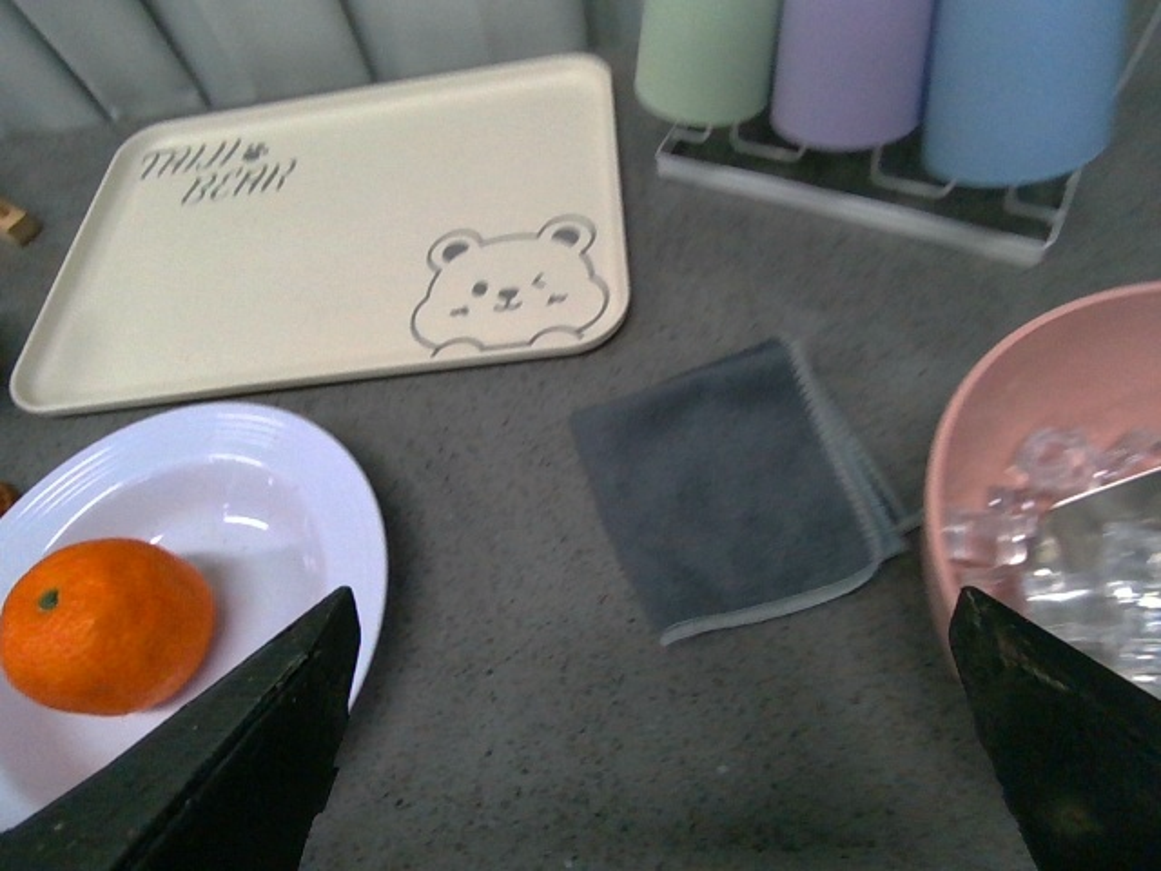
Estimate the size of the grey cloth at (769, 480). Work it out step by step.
Physical size ~ 12.2 cm
Edge pixels: (611, 540), (860, 447)
Apparent size = sqrt((860 - 611)**2 + (540 - 447)**2) = 266 px
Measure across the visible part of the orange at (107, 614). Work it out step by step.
Physical size ~ 7.1 cm
Edge pixels: (107, 539), (107, 714)
Apparent size = 714 - 539 = 175 px
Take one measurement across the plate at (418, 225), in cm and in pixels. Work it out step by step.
Physical size ~ 38.6 cm
Edge pixels: (62, 266), (620, 198)
Apparent size = sqrt((620 - 62)**2 + (266 - 198)**2) = 562 px
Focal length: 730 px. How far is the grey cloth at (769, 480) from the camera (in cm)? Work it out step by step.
Depth = focal length * physical size / apparent size = 730 * 12.2 / 266 = 33.5 cm
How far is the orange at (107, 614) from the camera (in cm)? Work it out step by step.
Depth = focal length * physical size / apparent size = 730 * 7.1 / 175 = 29.6 cm
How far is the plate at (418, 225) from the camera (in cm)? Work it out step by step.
Depth = focal length * physical size / apparent size = 730 * 38.6 / 562 = 50.1 cm
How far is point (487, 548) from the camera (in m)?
0.341
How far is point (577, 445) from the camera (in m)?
0.361
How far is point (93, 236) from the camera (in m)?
0.514
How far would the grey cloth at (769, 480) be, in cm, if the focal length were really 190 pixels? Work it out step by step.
Depth = focal length * physical size / apparent size = 190 * 12.2 / 266 = 8.7 cm
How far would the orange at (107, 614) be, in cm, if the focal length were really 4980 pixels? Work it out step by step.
Depth = focal length * physical size / apparent size = 4980 * 7.1 / 175 = 202.0 cm
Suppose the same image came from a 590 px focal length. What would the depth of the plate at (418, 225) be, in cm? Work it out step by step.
Depth = focal length * physical size / apparent size = 590 * 38.6 / 562 = 40.5 cm
